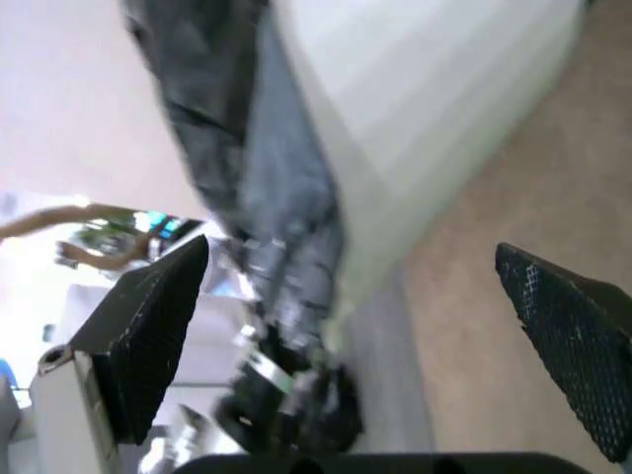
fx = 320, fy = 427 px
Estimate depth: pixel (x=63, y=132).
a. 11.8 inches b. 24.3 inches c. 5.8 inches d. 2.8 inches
b.
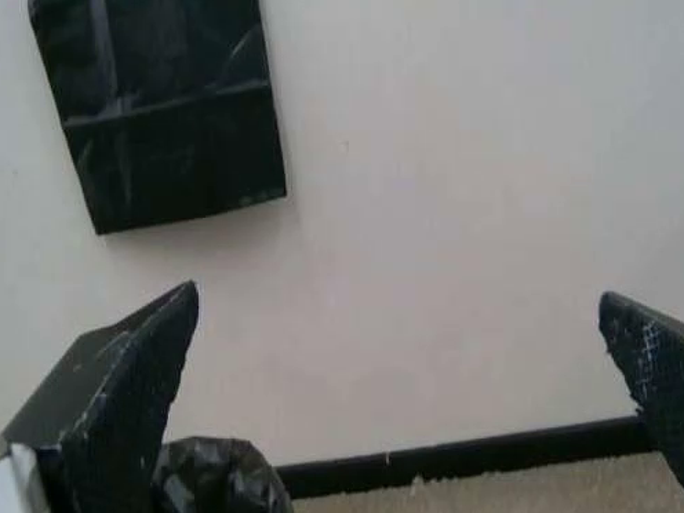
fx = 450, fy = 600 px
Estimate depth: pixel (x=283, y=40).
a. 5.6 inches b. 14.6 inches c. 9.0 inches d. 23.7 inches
d.
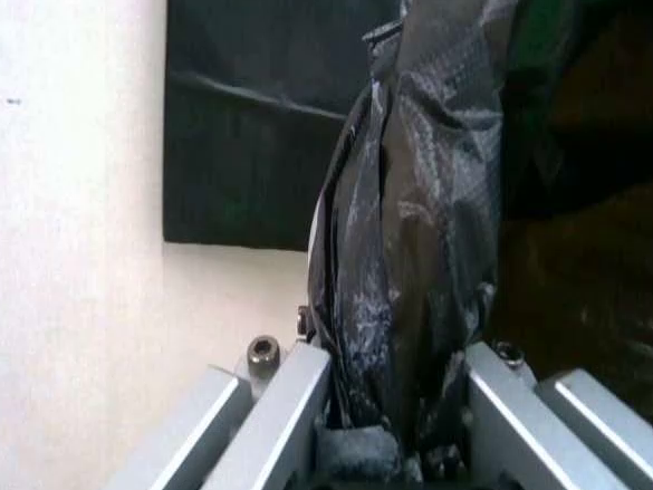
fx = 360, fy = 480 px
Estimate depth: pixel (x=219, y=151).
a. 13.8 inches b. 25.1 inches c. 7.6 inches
a.
